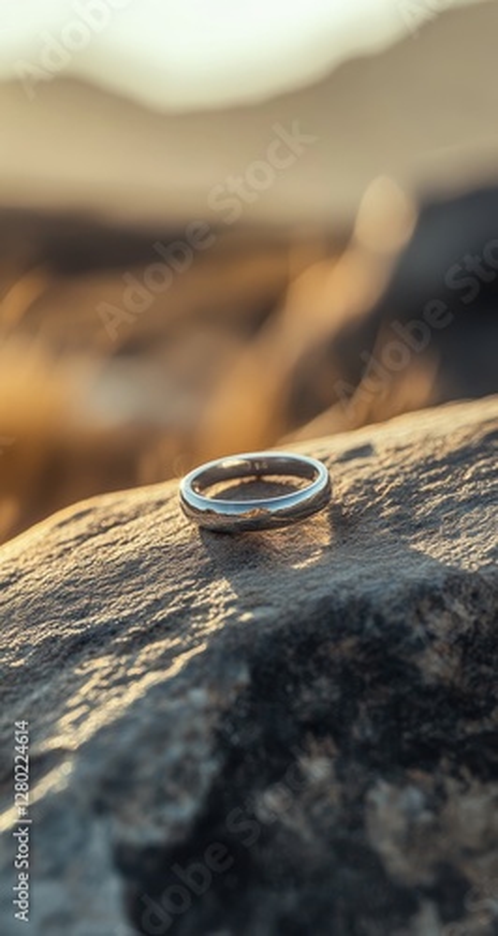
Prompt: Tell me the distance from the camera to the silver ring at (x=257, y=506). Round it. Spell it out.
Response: twenty-two centimetres

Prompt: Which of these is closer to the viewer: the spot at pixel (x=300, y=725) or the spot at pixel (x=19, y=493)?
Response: the spot at pixel (x=300, y=725)

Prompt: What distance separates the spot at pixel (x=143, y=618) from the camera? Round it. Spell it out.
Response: twenty centimetres

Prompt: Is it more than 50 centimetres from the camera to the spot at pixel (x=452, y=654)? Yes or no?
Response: no

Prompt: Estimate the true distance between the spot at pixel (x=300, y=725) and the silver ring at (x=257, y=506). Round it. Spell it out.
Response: four centimetres

